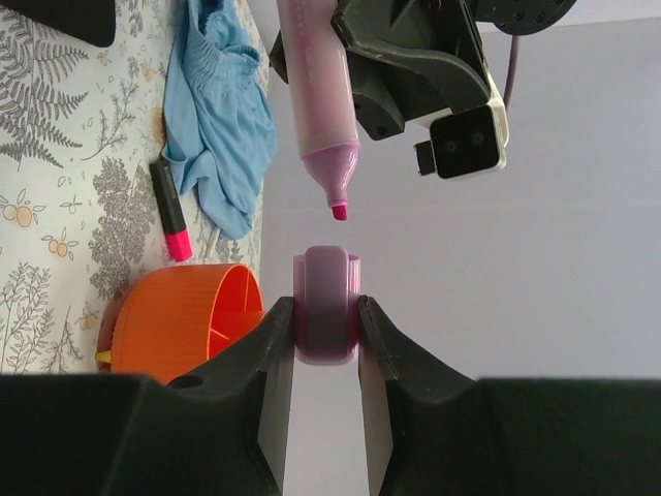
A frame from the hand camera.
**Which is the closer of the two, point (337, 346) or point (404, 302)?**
Point (337, 346)

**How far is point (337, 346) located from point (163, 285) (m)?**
0.240m

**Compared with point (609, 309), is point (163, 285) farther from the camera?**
No

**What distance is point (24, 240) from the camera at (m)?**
0.253m

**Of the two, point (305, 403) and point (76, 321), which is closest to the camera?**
Point (76, 321)

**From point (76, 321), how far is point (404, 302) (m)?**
0.547m

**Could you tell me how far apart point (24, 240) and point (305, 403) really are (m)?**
0.571m

